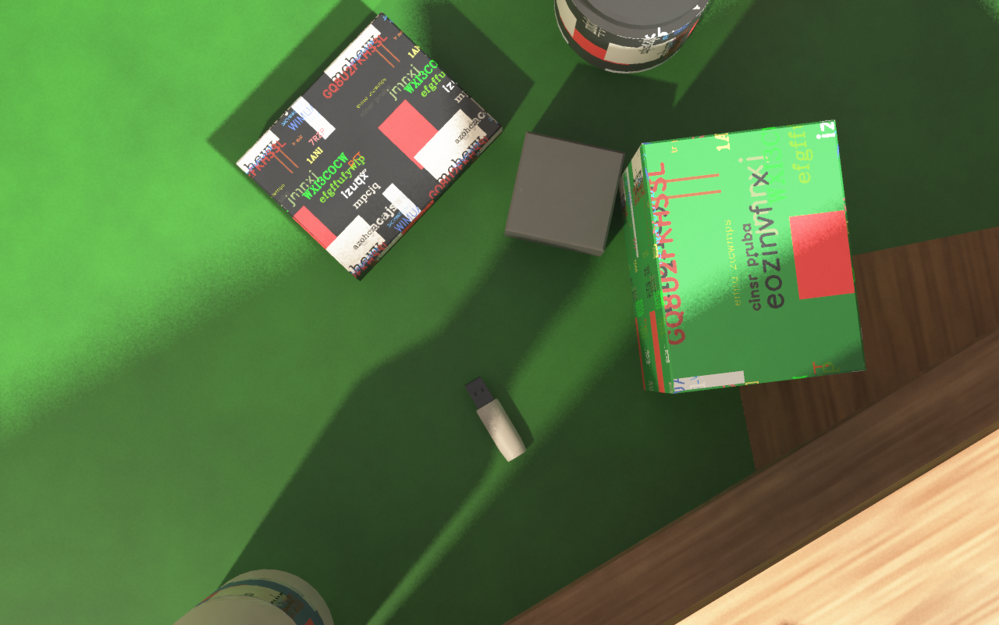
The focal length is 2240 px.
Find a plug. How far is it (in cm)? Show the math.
Location: (495, 420)
Edges: (472, 380), (517, 455)
Size in the image = √((517 - 472)² + (455 - 380)²) = 87 px
Real size ≈ 3.8 cm
Depth = focal length × real size / size in the image = 2240 × 3.8 / 87 = 97.8 cm
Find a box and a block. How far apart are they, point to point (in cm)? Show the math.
Box: at (741, 258), depth ≈ 82.0 cm
Block: at (564, 194), depth ≈ 94.6 cm
Offset across the image ≈ 6.8 cm
Depth offset = 94.6 - 82.0 = 12.6 cm
Total distance = √(offset across the image² + depth offset²) = √(6.8² + 12.6²) = 14.3 cm
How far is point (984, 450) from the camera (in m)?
0.698
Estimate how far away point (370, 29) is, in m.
0.962
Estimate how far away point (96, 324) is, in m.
0.987
